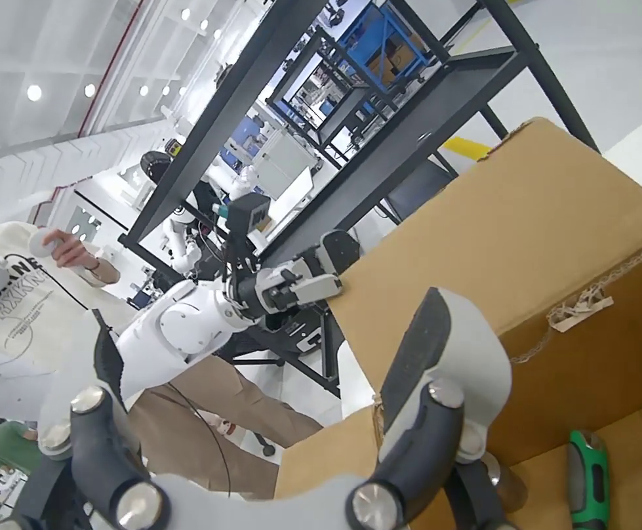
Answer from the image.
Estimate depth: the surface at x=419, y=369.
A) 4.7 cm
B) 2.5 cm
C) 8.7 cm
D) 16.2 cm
C
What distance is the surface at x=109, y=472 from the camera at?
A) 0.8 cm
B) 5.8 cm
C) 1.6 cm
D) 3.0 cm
B
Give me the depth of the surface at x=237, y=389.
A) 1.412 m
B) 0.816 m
B
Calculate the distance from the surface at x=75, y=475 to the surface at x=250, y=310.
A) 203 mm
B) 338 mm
B
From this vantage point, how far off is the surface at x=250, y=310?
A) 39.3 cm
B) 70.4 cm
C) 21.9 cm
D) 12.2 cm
A
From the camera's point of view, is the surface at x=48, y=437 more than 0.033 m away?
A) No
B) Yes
B
